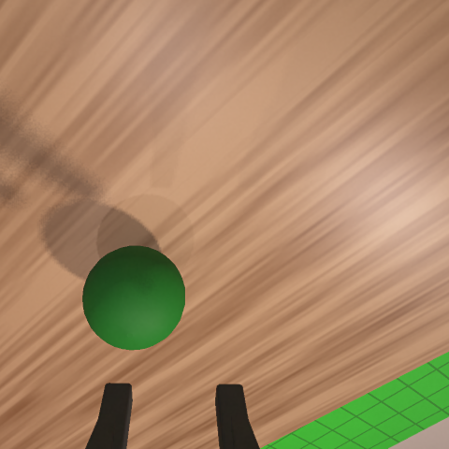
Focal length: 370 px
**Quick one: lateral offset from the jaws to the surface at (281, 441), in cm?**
6.5 centimetres to the right

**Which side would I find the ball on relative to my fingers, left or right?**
left

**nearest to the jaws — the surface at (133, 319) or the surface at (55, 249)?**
the surface at (133, 319)

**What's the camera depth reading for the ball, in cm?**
12.6 centimetres

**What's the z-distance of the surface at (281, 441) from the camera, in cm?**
23.5 centimetres

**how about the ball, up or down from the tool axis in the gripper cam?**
up

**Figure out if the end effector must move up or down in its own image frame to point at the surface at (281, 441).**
down

